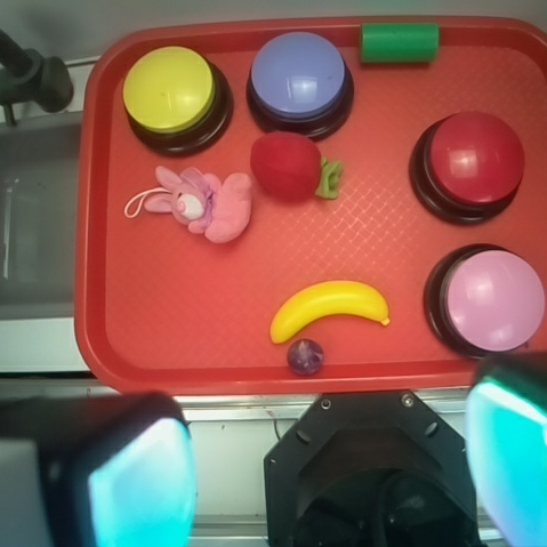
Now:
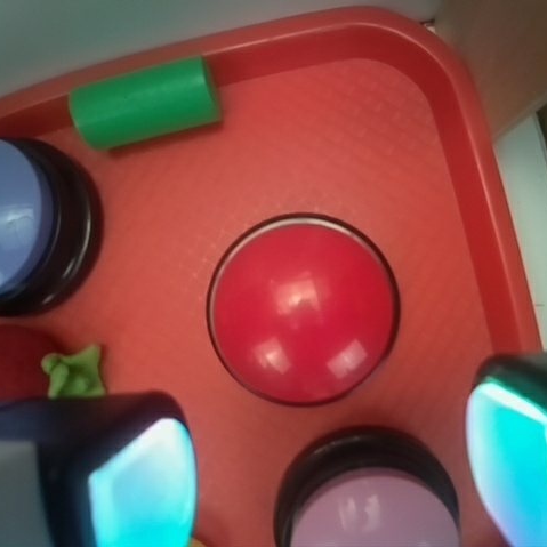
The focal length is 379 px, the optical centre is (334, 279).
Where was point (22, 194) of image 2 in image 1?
[328, 70]
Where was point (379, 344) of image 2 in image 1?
[513, 185]
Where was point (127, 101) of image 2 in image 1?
[393, 37]
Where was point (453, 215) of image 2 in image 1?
out of view
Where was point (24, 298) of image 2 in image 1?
[314, 125]
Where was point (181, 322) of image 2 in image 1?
[390, 165]
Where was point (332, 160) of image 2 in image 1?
[488, 98]
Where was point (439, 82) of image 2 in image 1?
out of view
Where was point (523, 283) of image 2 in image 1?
out of view
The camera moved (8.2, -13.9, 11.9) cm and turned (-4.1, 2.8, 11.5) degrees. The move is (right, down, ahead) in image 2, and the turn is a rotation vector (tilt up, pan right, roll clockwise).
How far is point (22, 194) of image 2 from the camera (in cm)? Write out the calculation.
Same point in image 1: (328, 70)
Lens distortion: too large to triangulate
Depth by eye: about 14.7 cm
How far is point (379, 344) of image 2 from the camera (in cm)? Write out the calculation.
Same point in image 1: (513, 185)
Lens distortion: small
Corrected for the turn = (513, 185) rotated by (4.1, -2.8, -11.5) degrees = (470, 126)
Shift in y = 126 - 344 = -218 px
Pixels from centre = 126 - 279 = -153 px
Depth = (focal length * move down - pixels from centre * move ahead) / shift = (379 * (-13.9) - (-153) * 11.9) / (-218) = (-5268.1 - (-1820.7)) / (-218) = -3447.4 / (-218) = 15.8 cm
